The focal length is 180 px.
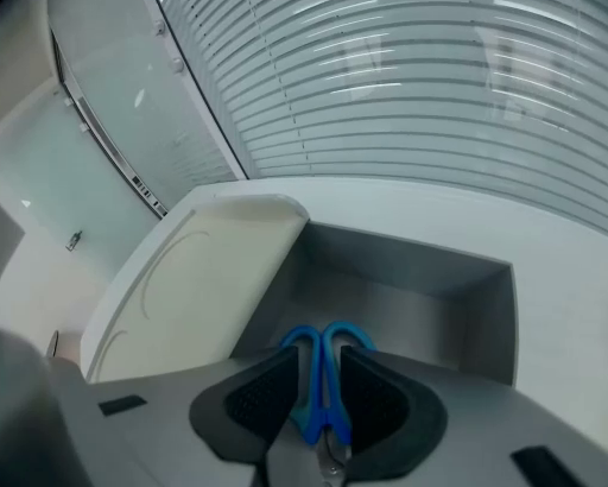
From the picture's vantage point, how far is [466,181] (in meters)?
0.18

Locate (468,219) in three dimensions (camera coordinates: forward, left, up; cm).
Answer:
(13.7, -16.1, 2.8)

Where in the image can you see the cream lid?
(203, 279)

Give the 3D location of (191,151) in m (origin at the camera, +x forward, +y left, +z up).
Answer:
(0.435, 0.311, 0.259)

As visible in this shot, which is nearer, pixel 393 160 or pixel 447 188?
pixel 447 188

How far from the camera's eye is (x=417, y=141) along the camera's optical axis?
18.9 cm

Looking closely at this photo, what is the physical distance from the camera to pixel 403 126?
0.19 meters

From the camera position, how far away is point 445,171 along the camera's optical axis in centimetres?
19.1

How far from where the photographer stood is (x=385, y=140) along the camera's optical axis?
212mm

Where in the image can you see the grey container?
[411, 270]

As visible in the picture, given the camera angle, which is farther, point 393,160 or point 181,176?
point 181,176

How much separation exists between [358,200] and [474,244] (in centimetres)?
12.9

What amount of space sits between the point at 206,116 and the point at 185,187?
417 millimetres

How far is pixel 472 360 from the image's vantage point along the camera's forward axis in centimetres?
8.6

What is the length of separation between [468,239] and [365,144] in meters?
0.18

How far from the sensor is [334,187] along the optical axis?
0.23 metres

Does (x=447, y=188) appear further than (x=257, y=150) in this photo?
No

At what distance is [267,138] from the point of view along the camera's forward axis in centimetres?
31.2

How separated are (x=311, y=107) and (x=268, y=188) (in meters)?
0.14

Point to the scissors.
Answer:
(317, 409)
